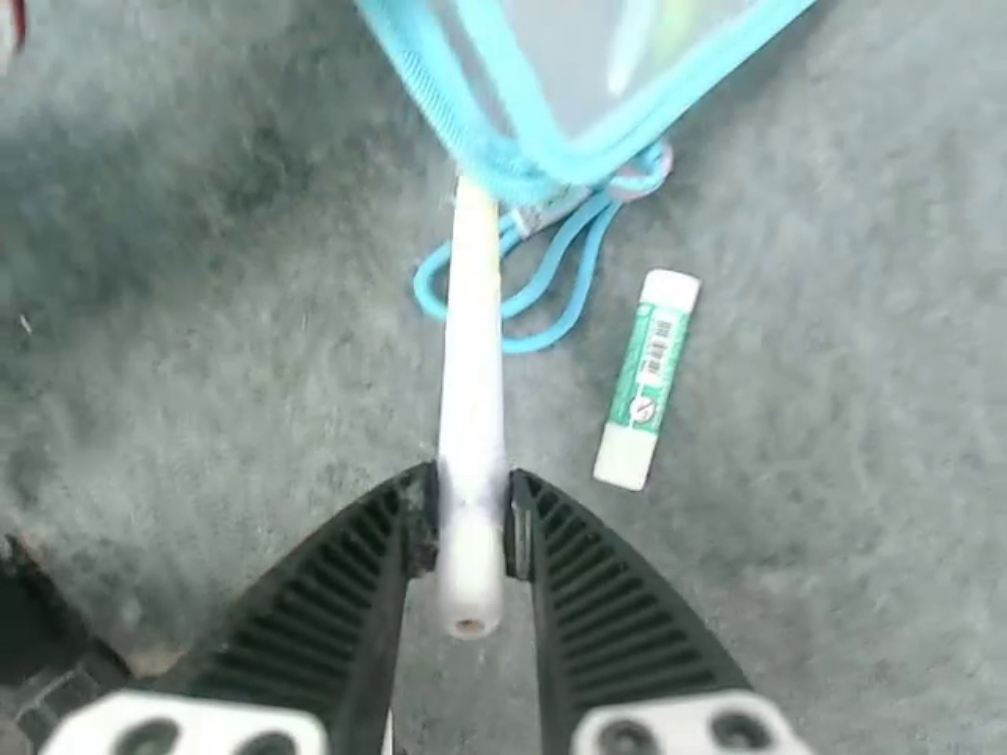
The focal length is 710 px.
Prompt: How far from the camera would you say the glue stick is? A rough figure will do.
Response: Depth: 27cm.

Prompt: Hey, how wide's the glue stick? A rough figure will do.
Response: Close to 2cm.

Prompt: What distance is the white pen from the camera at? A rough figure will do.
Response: 15cm, roughly.

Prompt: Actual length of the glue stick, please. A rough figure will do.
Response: I'd say 8cm.

